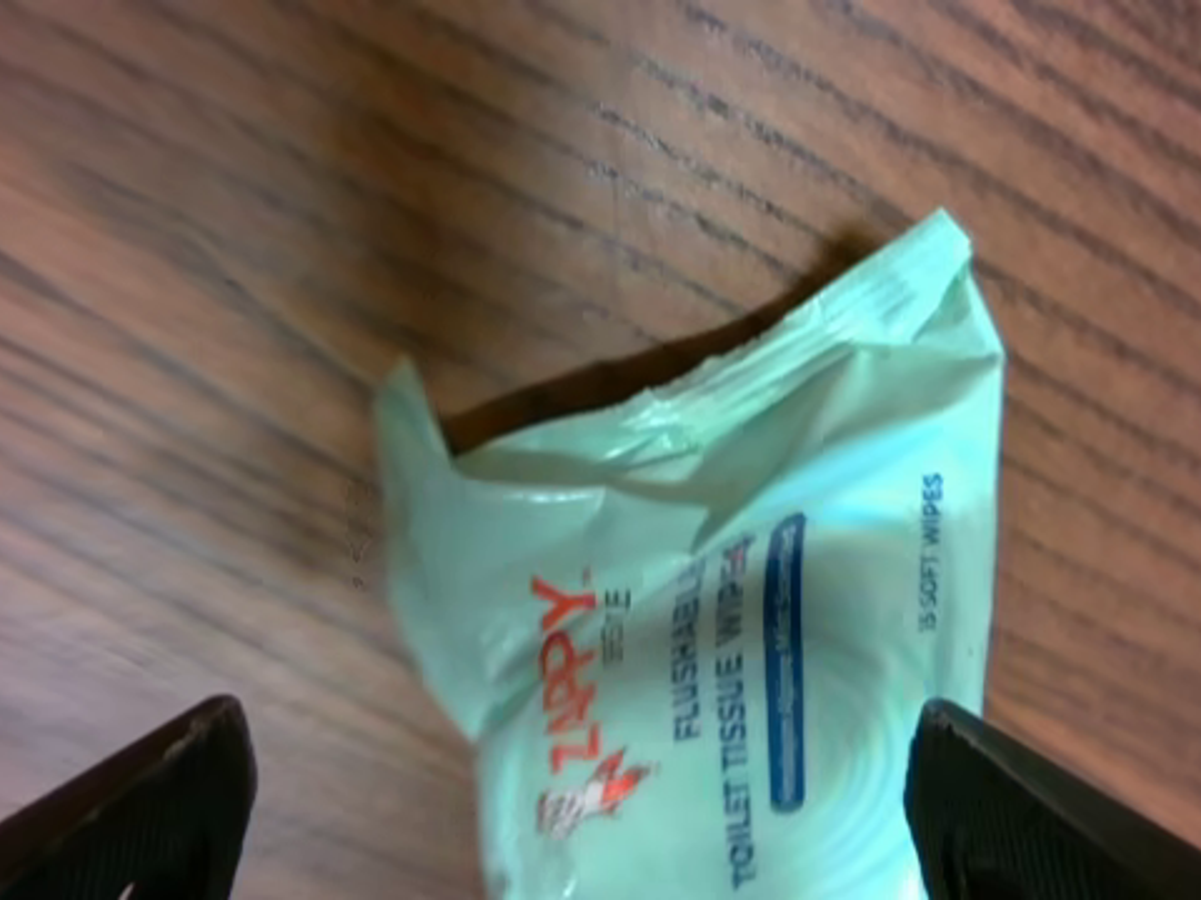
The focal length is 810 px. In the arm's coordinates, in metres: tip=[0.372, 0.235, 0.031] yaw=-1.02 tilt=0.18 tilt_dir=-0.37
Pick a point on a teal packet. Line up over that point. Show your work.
Teal packet: at (691, 566)
Where the gripper would land: (549, 626)
Error right in the picture ~ 0.020 m
Error up in the picture ~ 0.009 m
Picture right, in the arm's axes = (cos(yaw), sin(yaw)) = (cos(-1.02), sin(-1.02)) = (0.523, -0.852)
Picture up, in the arm's axes = (-sin(yaw), cos(yaw)) = (0.852, 0.523)
Move = error right * picture right + error up * picture up = 0.020 * (0.523, -0.852) + 0.009 * (0.852, 0.523) = (0.018, -0.012) m
New position = tip + move = (0.372, 0.235) + (0.018, -0.012) = (0.390, 0.223) m
Length of the move = sqrt(0.018**2 + (-0.012)**2) = 0.022 m
Lined up to begin with (within 0.02 m)? 0.022 >= 0.02, so no
